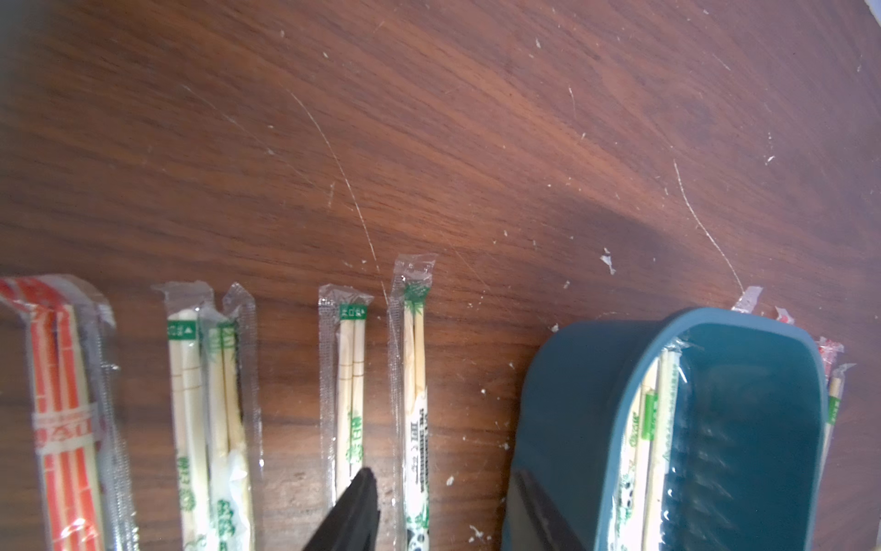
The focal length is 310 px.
the dark teal storage box seen at x=750, y=412 distance (gripper tips): 203 millimeters.
